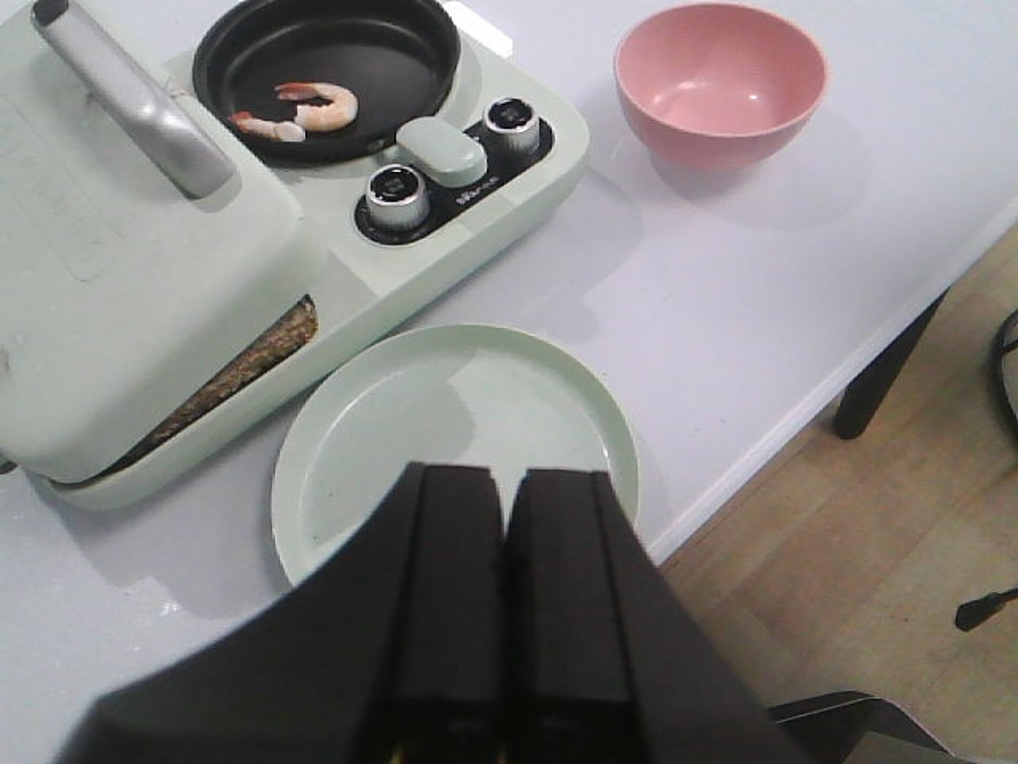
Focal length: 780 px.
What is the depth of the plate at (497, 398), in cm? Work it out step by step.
True size ≈ 17.9 cm
Edges: (275, 471), (617, 408)
Size in the image = √((617 - 275)² + (471 - 408)²) = 348 px
Depth = focal length · true size / size in the image = 780 · 17.9 / 348 = 40.1 cm
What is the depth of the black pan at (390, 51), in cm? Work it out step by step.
True size ≈ 15.8 cm
Edges: (194, 81), (450, 81)
Size in the image = 450 - 194 = 256 px
Depth = focal length · true size / size in the image = 780 · 15.8 / 256 = 48.1 cm
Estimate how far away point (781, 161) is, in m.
0.532
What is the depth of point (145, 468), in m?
0.365
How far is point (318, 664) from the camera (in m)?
0.068
